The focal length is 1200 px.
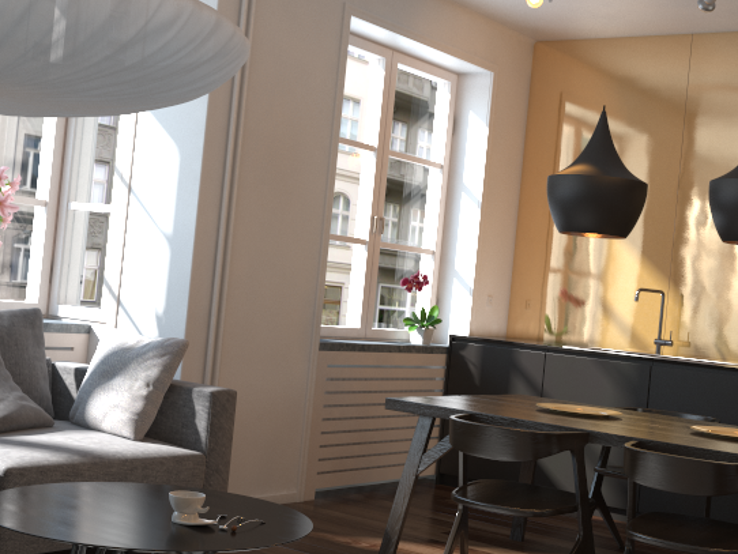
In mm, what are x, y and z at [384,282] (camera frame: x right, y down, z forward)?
(699, 239, 53307)

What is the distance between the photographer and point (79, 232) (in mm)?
31680

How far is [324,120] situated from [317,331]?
1.07m

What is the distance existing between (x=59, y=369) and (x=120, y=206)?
0.86m

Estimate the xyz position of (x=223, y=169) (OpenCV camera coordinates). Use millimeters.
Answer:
(-661, -491, 5509)

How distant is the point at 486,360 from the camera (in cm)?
693

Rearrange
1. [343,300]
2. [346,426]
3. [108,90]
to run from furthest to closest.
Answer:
[343,300] > [346,426] > [108,90]

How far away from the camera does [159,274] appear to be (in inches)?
217

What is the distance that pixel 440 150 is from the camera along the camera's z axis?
57.4ft

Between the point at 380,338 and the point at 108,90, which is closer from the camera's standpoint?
the point at 108,90

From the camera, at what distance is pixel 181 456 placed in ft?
15.2

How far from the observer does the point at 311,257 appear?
6051 mm

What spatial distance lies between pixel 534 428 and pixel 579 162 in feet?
3.78

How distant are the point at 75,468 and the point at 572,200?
2.16 m

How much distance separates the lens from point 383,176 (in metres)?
6.88

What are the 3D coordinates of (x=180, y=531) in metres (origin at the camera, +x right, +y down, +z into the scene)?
(-0.45, 0.61, 2.92)

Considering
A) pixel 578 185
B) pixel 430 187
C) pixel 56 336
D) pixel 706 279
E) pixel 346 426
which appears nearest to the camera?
pixel 578 185

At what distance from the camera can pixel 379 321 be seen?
5306 centimetres

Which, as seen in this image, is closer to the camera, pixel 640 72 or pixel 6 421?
pixel 6 421

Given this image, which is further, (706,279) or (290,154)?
(706,279)

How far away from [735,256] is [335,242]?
4521 cm

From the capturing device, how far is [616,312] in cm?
723

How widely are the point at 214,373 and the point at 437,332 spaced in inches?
86.9
